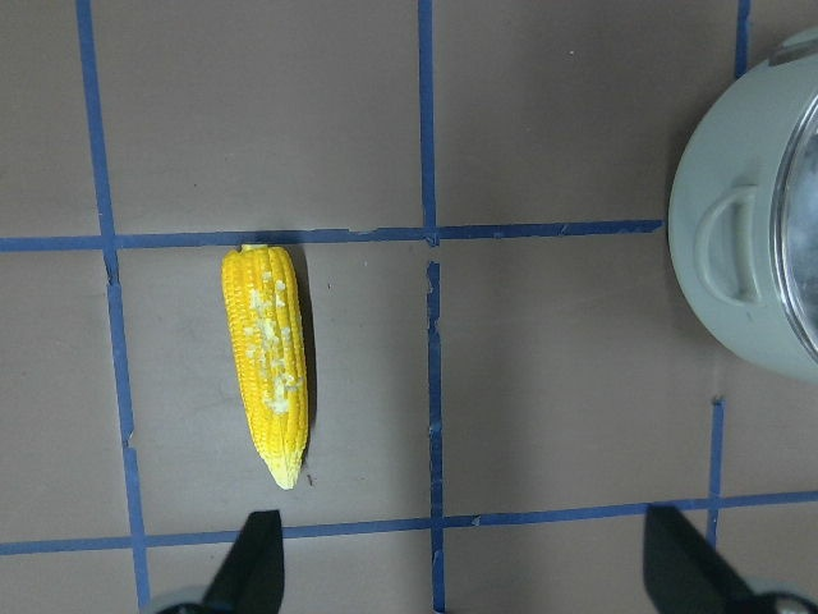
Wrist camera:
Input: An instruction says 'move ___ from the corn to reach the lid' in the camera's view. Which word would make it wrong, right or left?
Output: Left.
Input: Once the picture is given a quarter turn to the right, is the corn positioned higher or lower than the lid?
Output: Higher.
